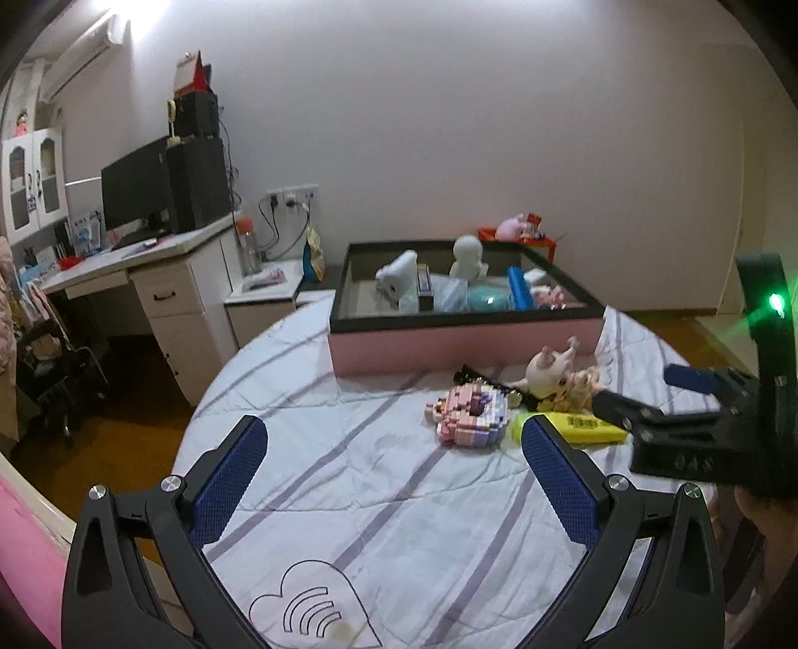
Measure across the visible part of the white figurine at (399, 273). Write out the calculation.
Real size ≈ 6.7 cm
Opposite edges: (382, 293), (416, 254)
Size in the image = √((416 - 382)² + (293 - 254)²) = 52 px
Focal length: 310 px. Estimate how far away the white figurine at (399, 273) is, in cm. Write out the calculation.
Distance from the camera = focal length × real size / size in the image = 310 × 6.7 / 52 = 39.9 cm
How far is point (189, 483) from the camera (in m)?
0.063
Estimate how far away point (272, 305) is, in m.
1.096
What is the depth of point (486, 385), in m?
0.236
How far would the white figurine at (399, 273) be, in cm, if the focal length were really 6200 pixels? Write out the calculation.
Distance from the camera = focal length × real size / size in the image = 6200 × 6.7 / 52 = 798.8 cm
